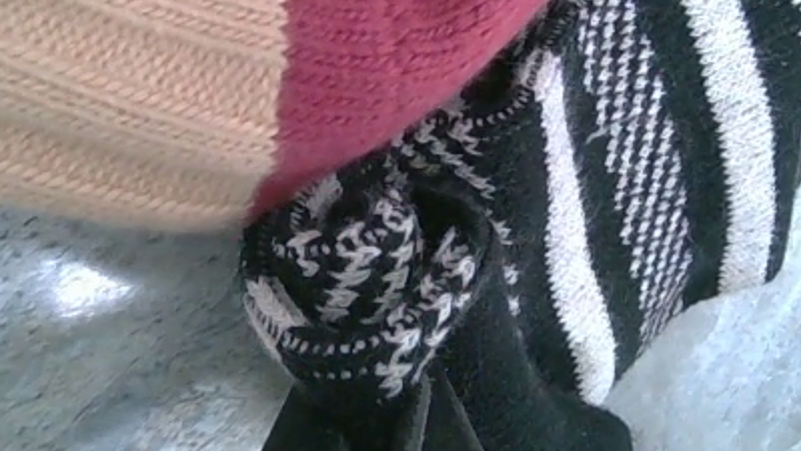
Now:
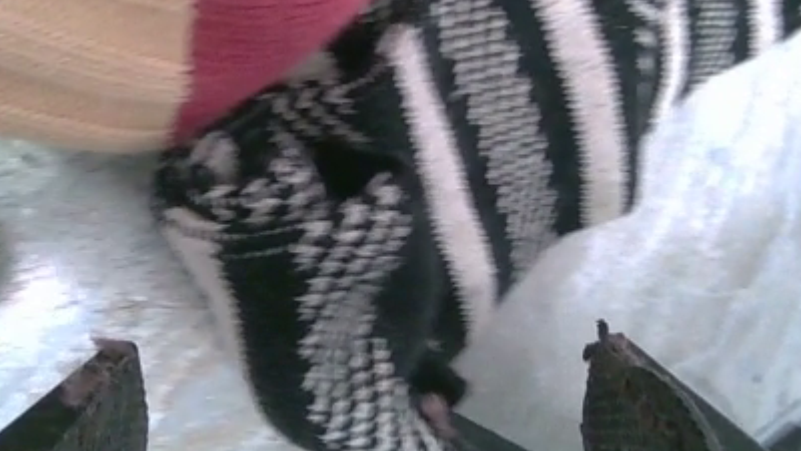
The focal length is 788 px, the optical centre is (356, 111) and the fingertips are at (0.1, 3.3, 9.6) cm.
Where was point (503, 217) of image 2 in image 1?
[635, 283]
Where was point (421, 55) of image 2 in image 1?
[562, 88]
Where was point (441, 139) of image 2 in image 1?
[573, 189]
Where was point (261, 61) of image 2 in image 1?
[369, 124]
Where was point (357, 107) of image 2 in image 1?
[483, 148]
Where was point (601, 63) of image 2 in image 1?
[758, 105]
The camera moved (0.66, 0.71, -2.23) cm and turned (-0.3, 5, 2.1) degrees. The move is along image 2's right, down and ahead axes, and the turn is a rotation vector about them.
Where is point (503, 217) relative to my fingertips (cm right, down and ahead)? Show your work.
In image 1: (635, 283)
Lens distortion: small
With the camera's turn undone = (635, 283) rotated by (0.3, -5, -2.1) degrees = (565, 265)
Parallax in x = 565 − 503 = 62 px
Pixels from centre = 565 − 356 = 209 px
Depth = (focal length × move right − pixels from centre × move ahead) ÷ parallax = (788 × 0.66 − 209 × (-2.23)) ÷ 62 = (520.08 − (-466.07)) ÷ 62 = 986.15 ÷ 62 = 15.9 cm
Right of the camera = (x − centre x) × depth ÷ focal length = (503 − 356) × 15.9 ÷ 788 = 3.0 cm
Down from the camera = (y − centre y) × depth ÷ focal length = (217 − 111) × 15.9 ÷ 788 = 2.1 cm
From the fingertips = (right, down, depth) − fingertips = (3.0, 2.1, 15.9) − (0.1, 3.3, 9.6) = (2.9, -1.2, 6.3) cm
Between the fingers? no
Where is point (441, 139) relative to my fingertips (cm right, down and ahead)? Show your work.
In image 1: (573, 189)
Lens distortion: small
With the camera's turn undone = (573, 189) rotated by (0.3, -5, -2.1) degrees = (503, 177)
Parallax in x = 503 − 441 = 62 px
Pixels from centre = 503 − 356 = 147 px
Depth = (focal length × move right − pixels from centre × move ahead) ÷ parallax = (788 × 0.66 − 147 × (-2.23)) ÷ 62 = (520.08 − (-327.81)) ÷ 62 = 847.89 ÷ 62 = 13.7 cm
Right of the camera = (x − centre x) × depth ÷ focal length = (441 − 356) × 13.7 ÷ 788 = 1.5 cm
Down from the camera = (y − centre y) × depth ÷ focal length = (139 − 111) × 13.7 ÷ 788 = 0.5 cm
From the fingertips = (right, down, depth) − fingertips = (1.5, 0.5, 13.7) − (0.1, 3.3, 9.6) = (1.4, -2.8, 4.1) cm
Between the fingers? no
